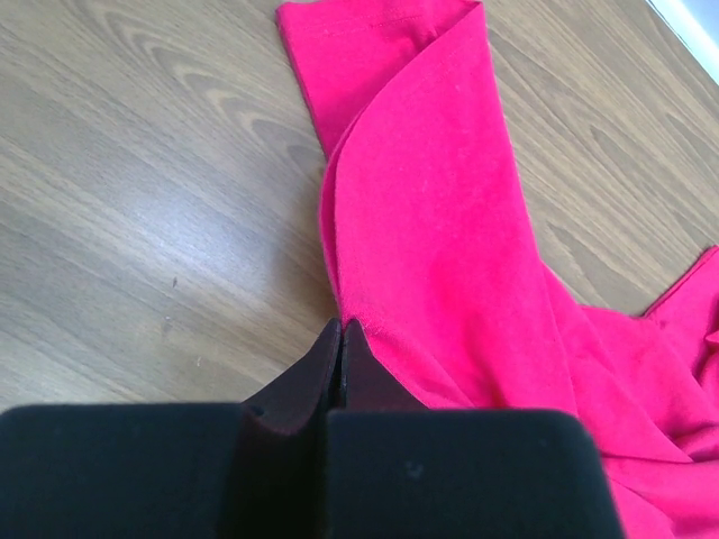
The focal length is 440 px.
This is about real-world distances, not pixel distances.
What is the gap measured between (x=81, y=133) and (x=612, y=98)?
39.5 cm

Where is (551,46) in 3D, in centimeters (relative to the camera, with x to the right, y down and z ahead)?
(15.1, -18.3, 34.8)

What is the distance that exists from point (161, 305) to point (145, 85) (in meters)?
0.13

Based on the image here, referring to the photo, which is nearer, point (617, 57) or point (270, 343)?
point (270, 343)

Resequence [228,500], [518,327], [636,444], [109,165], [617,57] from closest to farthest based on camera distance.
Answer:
[228,500] → [109,165] → [518,327] → [636,444] → [617,57]

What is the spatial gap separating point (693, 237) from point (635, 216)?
7.4cm

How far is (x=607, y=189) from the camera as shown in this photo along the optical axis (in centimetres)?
36.2

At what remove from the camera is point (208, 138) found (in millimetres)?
259

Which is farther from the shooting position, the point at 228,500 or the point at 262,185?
the point at 262,185

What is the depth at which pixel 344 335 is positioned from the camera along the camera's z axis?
0.13 metres

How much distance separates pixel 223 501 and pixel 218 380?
0.24m

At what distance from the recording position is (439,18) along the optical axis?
30.9 centimetres

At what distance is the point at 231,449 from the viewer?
37 mm

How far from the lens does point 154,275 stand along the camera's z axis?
246 mm

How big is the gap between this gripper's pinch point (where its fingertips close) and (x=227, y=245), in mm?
138

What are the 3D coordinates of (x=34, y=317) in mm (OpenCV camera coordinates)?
(-171, 22, 227)

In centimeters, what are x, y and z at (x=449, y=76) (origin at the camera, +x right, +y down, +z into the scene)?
(6.0, -13.6, 30.0)

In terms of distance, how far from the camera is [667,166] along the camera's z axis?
387 mm

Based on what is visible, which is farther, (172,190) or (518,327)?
(518,327)

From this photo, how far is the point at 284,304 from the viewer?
270 millimetres

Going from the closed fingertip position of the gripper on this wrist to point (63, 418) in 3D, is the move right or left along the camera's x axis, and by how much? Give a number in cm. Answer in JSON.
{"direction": "left", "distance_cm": 1.6}

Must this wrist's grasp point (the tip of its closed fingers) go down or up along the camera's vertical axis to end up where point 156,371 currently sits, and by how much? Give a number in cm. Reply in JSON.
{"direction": "down", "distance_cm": 3.5}

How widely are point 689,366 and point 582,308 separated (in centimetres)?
12.8

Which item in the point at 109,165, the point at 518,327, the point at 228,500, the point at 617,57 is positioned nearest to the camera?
the point at 228,500

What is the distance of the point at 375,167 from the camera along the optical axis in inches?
11.14

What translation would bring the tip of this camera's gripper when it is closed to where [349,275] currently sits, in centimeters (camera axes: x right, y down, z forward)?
(-0.1, -1.8, 9.5)

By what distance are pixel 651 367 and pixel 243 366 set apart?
321mm
